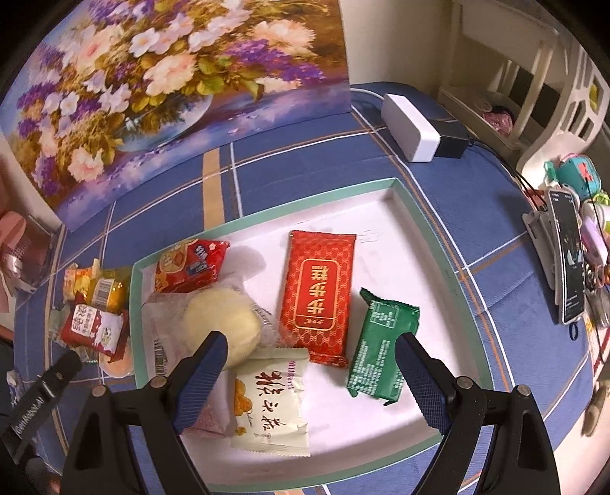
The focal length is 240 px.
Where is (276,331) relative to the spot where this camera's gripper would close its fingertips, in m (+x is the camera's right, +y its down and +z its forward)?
(-0.026, 0.013, 0.048)

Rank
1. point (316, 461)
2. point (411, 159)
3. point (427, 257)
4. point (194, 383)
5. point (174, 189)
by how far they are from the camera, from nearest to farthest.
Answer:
point (194, 383) → point (316, 461) → point (427, 257) → point (411, 159) → point (174, 189)

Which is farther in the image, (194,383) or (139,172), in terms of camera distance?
(139,172)

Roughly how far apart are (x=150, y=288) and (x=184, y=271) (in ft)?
0.297

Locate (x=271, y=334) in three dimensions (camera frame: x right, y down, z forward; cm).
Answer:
(-2.9, 5.2, 17.6)

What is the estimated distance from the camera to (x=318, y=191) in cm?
24.7

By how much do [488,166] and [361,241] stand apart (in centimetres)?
25.5

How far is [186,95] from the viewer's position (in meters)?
0.219

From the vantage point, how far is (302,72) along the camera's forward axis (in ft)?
0.787

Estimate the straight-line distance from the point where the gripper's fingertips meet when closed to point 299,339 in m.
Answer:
0.048

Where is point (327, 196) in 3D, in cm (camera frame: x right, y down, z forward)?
(1.8, -6.7, 21.1)

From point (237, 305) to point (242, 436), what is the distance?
0.355 feet

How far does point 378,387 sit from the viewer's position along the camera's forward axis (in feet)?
0.465

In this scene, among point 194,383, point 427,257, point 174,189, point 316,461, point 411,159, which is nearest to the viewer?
point 194,383

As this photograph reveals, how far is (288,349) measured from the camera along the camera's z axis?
0.168 meters

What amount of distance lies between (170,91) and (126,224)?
0.669 feet

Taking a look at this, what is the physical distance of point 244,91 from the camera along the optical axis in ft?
0.799

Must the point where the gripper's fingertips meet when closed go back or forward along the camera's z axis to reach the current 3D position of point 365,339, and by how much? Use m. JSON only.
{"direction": "forward", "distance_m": 0.027}

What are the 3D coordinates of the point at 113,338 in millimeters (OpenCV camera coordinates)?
(-178, 65, 151)

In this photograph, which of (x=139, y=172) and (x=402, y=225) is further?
(x=139, y=172)

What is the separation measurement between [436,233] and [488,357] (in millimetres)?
137

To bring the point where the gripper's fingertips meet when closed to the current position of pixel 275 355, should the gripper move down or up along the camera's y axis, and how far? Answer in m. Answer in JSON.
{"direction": "down", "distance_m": 0.029}

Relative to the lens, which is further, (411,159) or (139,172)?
(139,172)

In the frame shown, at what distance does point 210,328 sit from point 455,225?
0.253 meters

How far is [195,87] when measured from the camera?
0.216 meters

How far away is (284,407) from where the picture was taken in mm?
149

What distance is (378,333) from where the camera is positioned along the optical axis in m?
0.158
